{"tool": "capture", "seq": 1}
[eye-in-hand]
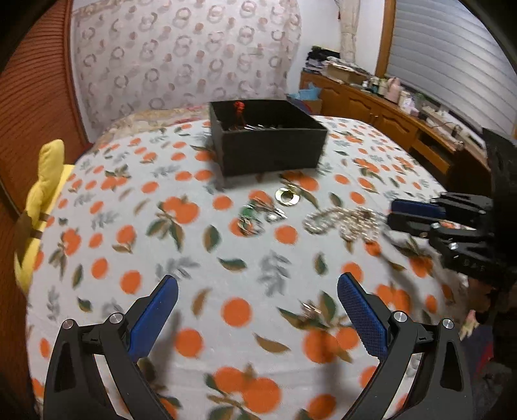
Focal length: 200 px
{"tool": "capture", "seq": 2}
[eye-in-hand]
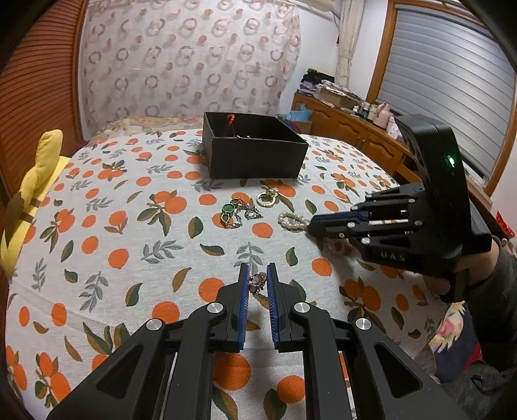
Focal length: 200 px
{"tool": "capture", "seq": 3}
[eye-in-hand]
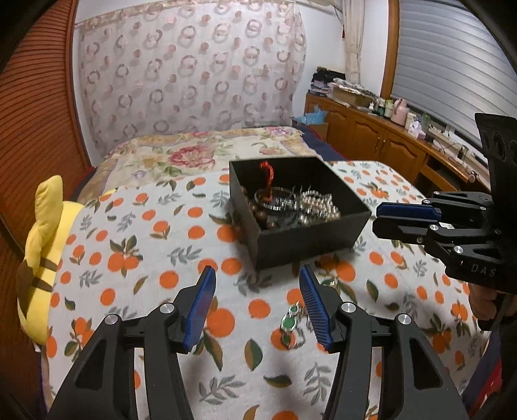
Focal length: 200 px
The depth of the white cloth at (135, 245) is 20cm.
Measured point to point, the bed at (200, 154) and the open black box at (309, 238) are 97cm apart.
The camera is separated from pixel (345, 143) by 161cm.
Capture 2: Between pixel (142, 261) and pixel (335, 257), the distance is 18cm.
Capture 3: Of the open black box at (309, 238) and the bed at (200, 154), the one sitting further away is the bed.
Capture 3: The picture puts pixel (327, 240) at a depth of 19cm.
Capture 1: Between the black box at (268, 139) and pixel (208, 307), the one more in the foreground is pixel (208, 307).
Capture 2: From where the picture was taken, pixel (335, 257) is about 19cm away.
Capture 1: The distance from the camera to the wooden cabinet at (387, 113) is 108cm.
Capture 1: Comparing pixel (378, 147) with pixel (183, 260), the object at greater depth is pixel (378, 147).
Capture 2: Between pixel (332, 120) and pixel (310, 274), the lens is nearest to pixel (310, 274).
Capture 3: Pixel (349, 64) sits 145cm from the camera.
